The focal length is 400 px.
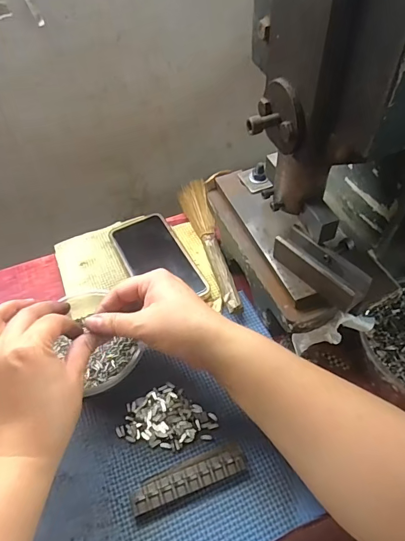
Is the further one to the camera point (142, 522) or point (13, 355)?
point (142, 522)

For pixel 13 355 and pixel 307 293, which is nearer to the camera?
pixel 13 355

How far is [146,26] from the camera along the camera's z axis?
1.692ft

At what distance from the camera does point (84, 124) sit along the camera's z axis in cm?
60.1

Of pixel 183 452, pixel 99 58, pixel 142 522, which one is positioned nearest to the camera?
pixel 142 522

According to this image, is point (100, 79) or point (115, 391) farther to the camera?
point (100, 79)

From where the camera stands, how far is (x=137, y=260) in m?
0.487

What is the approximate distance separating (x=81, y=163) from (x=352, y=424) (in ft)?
1.790

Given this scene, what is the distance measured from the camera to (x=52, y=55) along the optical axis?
0.518 m

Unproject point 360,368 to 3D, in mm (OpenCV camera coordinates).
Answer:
(159, 99, 402)

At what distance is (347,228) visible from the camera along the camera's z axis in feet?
1.479

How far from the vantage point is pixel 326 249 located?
14.45 inches

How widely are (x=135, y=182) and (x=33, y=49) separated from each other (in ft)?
0.810

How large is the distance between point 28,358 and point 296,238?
0.258 meters

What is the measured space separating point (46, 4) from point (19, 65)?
84mm

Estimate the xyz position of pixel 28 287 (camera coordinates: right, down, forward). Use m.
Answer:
(-0.218, 0.021, 0.503)

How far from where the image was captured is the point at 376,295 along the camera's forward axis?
1.266 ft

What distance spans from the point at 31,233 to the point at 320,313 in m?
0.537

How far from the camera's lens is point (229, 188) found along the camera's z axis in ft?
1.555

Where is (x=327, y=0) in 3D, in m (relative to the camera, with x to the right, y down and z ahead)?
(0.073, -0.159, 0.235)

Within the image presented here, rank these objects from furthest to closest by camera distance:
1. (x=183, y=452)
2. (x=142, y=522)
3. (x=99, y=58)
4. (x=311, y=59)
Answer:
(x=99, y=58), (x=183, y=452), (x=142, y=522), (x=311, y=59)

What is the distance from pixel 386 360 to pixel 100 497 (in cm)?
29.0

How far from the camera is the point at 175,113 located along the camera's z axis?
2.014ft
